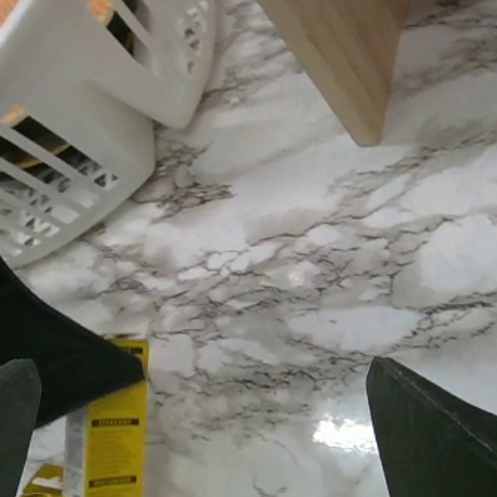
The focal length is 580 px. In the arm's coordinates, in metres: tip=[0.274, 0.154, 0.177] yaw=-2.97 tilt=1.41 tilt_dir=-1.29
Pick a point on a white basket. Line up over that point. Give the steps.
White basket: pixel (52, 64)
Where the gripper would land: (409, 481)
Gap right in the image: about -0.128 m
Gap up in the image: about 0.232 m
Image right, in the arm's axes = (cos(yaw), sin(yaw)) = (cos(-2.97), sin(-2.97)) = (-0.985, -0.171)
Image up, in the arm's axes = (-sin(yaw), cos(yaw)) = (0.171, -0.985)
Move = gap right * image right + gap up * image up = -0.128 * (-0.985, -0.171) + 0.232 * (0.171, -0.985) = (0.166, -0.207) m
Goal = tip + move = (0.274, 0.154) + (0.166, -0.207) = (0.440, -0.053) m
Length of the move = sqrt(0.166^2 + (-0.207)^2) = 0.265 m
Lined up already (within 0.02 m)? 0.265 >= 0.02, so no
